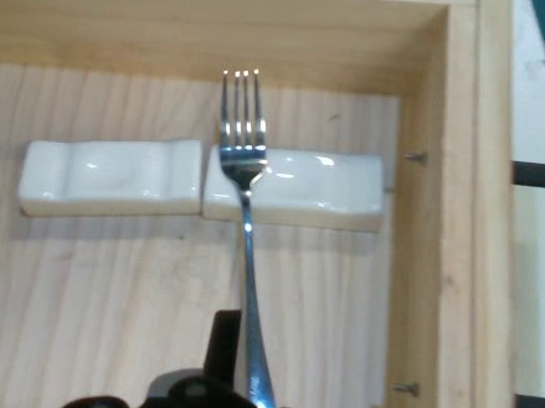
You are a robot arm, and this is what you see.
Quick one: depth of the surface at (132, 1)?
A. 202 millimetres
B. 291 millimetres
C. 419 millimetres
C
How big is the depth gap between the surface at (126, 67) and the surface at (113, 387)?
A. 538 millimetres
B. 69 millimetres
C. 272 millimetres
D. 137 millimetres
B
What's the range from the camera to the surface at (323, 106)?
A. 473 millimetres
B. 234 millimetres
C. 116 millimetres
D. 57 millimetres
A
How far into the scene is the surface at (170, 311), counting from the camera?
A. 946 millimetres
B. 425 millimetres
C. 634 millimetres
B
